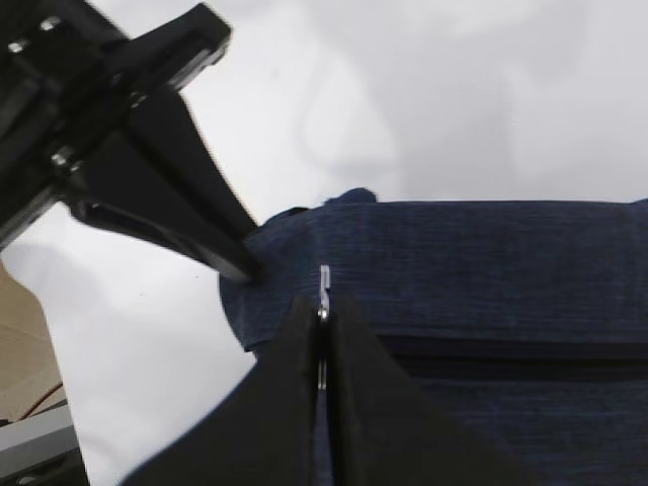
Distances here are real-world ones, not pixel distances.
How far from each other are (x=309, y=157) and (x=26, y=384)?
1401mm

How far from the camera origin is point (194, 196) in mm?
187

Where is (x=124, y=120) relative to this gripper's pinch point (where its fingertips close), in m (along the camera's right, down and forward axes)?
(-0.070, -0.062, 0.056)

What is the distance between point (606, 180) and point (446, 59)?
165mm

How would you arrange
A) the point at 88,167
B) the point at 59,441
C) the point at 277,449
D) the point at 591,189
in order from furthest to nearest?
the point at 59,441 > the point at 591,189 > the point at 88,167 > the point at 277,449

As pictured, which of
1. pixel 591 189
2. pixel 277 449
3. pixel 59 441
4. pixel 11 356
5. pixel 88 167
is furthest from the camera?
pixel 11 356

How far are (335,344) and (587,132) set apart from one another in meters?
0.37

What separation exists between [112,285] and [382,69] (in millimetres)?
302

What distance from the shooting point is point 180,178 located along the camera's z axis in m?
0.18

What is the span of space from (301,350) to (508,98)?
38.1 cm

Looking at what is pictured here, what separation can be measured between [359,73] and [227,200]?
0.962ft

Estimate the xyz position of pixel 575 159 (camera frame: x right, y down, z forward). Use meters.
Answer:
(0.193, -0.051, 0.388)

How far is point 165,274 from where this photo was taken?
423 millimetres

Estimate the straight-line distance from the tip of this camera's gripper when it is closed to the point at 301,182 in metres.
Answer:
0.31

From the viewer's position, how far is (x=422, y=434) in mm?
66

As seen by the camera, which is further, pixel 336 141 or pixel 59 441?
pixel 59 441

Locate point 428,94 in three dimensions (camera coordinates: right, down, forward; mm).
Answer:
(88, -112, 428)

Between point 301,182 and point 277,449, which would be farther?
point 301,182

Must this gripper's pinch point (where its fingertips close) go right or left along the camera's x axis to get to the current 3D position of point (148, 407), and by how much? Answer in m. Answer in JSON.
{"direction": "left", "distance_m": 0.137}

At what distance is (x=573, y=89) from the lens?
0.41 m

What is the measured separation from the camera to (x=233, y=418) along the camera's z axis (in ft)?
0.23

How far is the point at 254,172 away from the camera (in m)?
0.43

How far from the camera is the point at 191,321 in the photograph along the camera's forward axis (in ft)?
1.33

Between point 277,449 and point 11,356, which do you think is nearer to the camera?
point 277,449

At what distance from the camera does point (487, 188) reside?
392 millimetres

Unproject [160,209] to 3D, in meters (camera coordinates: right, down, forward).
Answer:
(-0.059, -0.006, 0.178)

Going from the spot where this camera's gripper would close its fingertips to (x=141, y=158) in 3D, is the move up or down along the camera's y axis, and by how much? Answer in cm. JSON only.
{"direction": "up", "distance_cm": 4.9}
